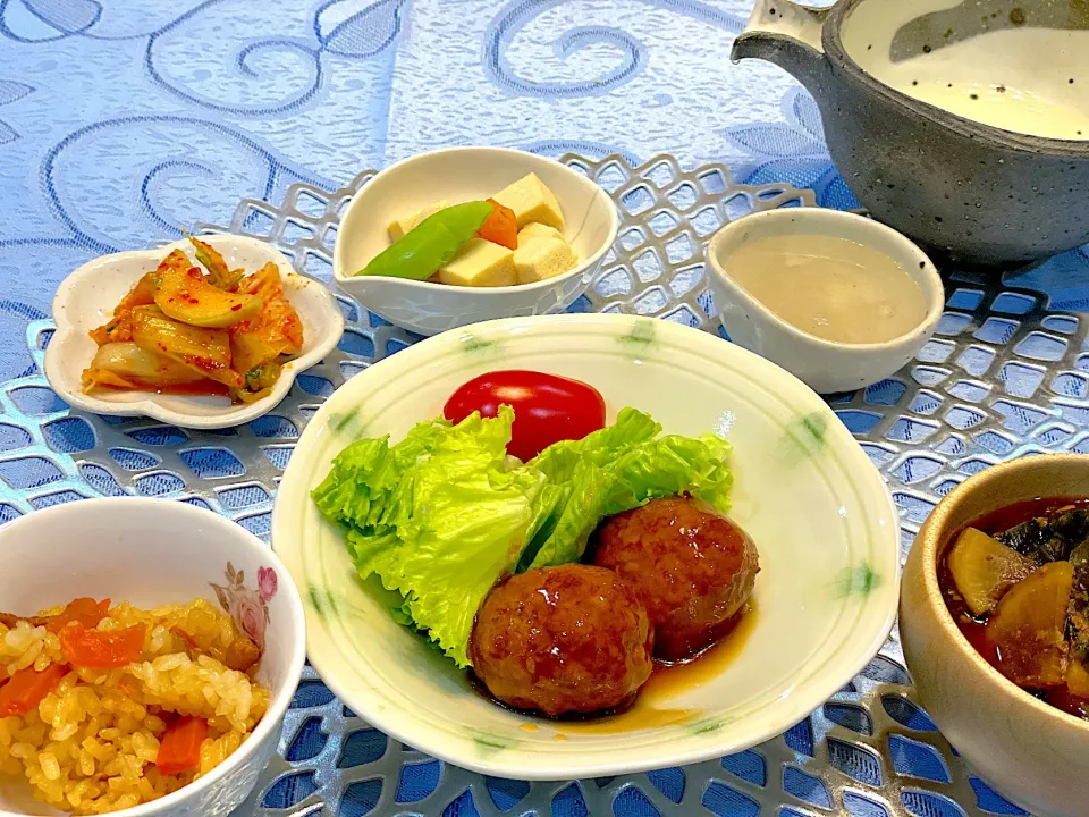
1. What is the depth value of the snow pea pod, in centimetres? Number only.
53.5
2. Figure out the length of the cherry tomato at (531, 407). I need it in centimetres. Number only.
5.3
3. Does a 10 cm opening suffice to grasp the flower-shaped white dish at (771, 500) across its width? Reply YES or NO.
NO.
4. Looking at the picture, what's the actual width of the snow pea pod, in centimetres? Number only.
1.8
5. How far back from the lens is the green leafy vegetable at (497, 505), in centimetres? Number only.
42.9
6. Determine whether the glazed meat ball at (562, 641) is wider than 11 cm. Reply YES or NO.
NO.
